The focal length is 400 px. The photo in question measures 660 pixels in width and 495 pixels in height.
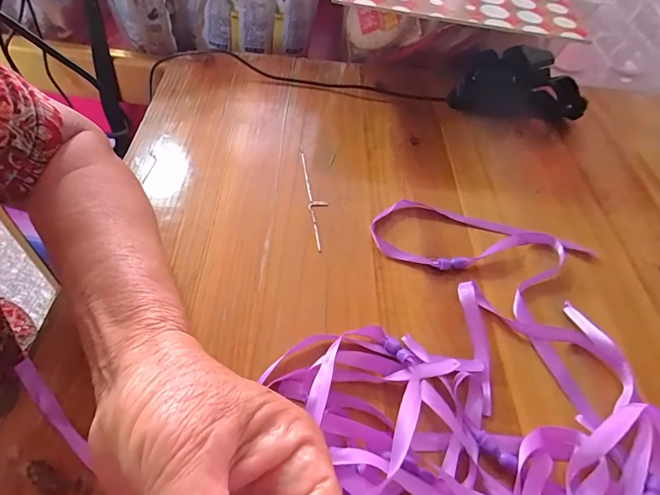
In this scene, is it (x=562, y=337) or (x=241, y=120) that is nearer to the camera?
(x=562, y=337)

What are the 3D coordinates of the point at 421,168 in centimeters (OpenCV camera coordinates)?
(8.4, -7.4, 38.9)

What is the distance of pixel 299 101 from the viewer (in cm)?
43.4

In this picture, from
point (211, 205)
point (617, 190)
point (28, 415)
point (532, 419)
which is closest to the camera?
point (28, 415)

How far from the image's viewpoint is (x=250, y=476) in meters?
0.129

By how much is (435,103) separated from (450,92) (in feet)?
0.090

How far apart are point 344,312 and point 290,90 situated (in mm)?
274

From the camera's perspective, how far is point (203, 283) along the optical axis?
286mm

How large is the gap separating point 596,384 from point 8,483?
1.153 ft

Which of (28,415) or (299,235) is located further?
(299,235)

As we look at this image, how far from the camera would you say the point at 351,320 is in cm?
28.3

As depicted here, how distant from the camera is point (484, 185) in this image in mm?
379

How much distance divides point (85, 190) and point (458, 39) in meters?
0.450

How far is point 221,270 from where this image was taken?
0.293 meters

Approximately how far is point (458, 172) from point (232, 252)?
0.718 feet

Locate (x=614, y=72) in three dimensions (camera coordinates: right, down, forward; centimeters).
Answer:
(44.3, -27.6, 67.4)

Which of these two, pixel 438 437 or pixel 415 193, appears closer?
pixel 438 437

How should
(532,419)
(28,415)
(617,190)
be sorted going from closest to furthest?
(28,415)
(532,419)
(617,190)

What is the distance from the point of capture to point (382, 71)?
490 millimetres

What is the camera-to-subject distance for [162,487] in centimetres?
10.9

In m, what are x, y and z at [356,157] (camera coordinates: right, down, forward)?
(0.024, -0.084, 0.381)

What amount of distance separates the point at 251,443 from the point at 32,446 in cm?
16.3

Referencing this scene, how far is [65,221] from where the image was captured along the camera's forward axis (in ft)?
0.731
